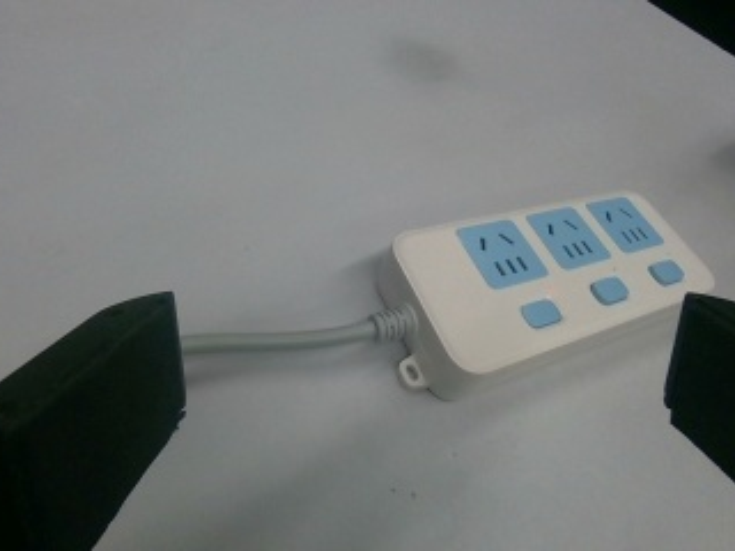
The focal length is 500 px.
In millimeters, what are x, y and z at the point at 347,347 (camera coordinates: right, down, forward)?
(-8, 31, 214)

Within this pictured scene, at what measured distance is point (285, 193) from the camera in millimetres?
258

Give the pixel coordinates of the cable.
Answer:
[269,343]

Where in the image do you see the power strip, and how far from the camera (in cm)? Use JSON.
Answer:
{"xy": [547, 285], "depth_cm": 22.1}

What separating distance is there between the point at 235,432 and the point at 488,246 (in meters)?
0.133

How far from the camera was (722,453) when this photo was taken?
3.04 inches

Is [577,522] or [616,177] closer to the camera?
[577,522]

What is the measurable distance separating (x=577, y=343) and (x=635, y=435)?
0.053 metres

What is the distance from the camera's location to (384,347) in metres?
0.217

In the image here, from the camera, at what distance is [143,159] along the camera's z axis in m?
0.249

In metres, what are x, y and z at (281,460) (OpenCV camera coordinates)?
(-0.031, 0.067, 0.182)

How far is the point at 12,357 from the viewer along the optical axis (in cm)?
18.2

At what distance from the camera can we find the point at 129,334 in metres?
0.074

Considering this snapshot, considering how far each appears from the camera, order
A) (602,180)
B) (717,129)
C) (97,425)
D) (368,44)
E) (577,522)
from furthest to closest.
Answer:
(717,129) > (368,44) > (602,180) > (577,522) > (97,425)

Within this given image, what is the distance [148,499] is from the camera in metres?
0.166

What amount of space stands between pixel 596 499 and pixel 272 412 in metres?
0.135

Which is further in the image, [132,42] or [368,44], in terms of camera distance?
[368,44]

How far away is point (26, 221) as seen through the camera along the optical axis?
216mm

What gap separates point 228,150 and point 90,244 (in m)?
0.086
